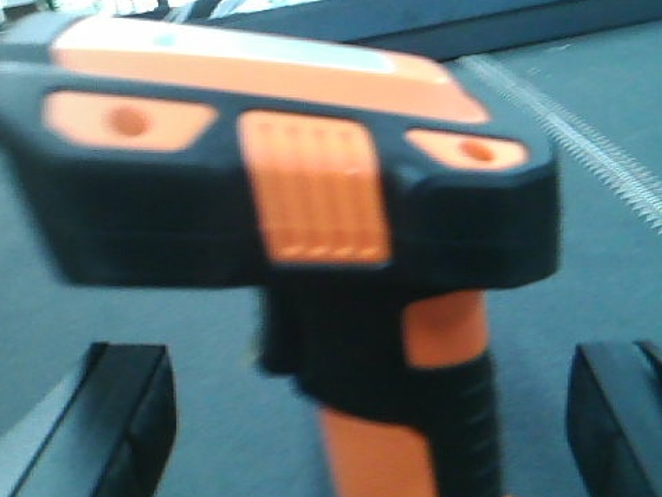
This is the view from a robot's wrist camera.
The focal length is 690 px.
Question: Which one's further back, point (x=643, y=95) or the scanner gun seen at (x=297, y=197)?
Answer: Point (x=643, y=95)

Question: camera to point (x=469, y=404) distance pls
Spell it out.
Answer: Sixteen centimetres

Question: For this image, determine the depth of point (x=10, y=472). Spell it out.
Answer: Nine centimetres

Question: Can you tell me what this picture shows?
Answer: A slightly blurry close-up of a black and orange handheld device with a wide head and a grip, seen between two dark gripper fingers over a dark grey-green surface.

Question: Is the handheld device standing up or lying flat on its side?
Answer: It is upright, with its handle pointing down and its wide head at the top.

Question: Depth of point (x=353, y=408) from the viewer? Spell it out.
Answer: Sixteen centimetres

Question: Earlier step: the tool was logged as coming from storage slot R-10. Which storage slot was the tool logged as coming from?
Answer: Slot R-10

